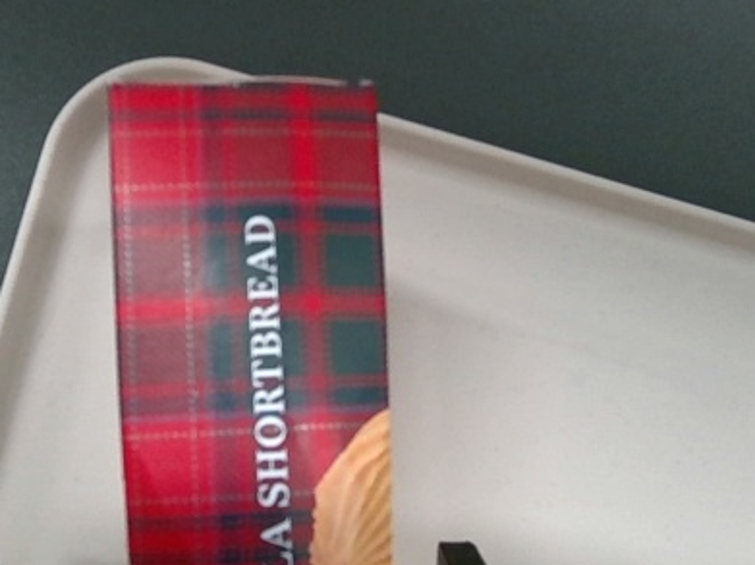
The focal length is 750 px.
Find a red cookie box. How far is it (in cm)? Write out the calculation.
Position in the image: (248, 417)
Edges: (122, 426), (367, 418)
Apparent size = sqrt((367 - 122)^2 + (426 - 418)^2) = 245 px
Physical size ≈ 3.8 cm
Distance = focal length * physical size / apparent size = 750 * 3.8 / 245 = 11.6 cm
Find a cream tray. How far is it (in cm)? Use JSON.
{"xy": [611, 378], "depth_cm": 22.4}
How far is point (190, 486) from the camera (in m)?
0.115
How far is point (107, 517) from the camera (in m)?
0.197
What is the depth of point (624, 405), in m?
0.223
